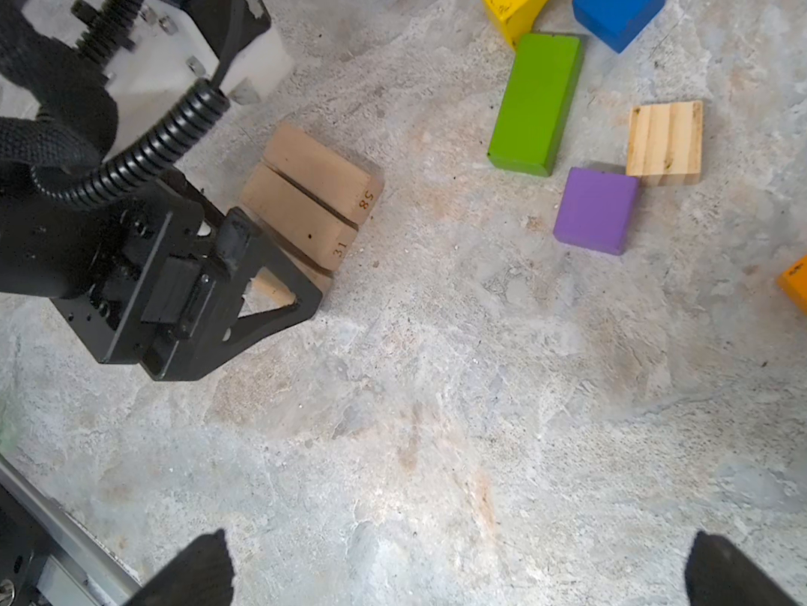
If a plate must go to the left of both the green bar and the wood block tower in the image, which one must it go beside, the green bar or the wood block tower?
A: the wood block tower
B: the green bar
A
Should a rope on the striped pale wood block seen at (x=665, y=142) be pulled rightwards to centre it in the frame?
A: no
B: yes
A
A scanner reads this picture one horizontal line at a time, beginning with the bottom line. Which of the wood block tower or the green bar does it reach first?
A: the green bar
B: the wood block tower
B
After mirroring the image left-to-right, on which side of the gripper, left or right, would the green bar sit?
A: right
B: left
B
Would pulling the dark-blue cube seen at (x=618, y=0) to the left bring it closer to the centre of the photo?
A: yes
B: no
A
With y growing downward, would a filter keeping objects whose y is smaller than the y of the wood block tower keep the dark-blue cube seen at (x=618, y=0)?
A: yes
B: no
A
